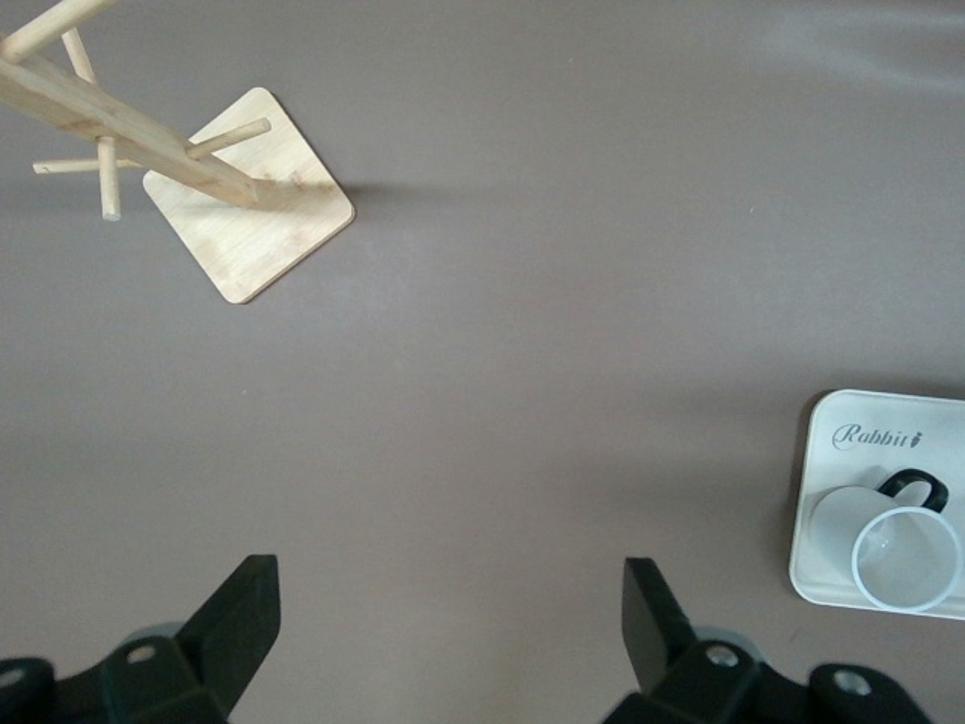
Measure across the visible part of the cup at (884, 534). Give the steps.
Physical span ≈ 10.7 cm
Opposite edges: (872, 490), (906, 611)
Apparent span = sqrt((906 - 872)^2 + (611 - 490)^2) = 126 px
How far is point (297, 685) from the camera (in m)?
0.623
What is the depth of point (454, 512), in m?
0.605
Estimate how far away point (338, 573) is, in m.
0.613
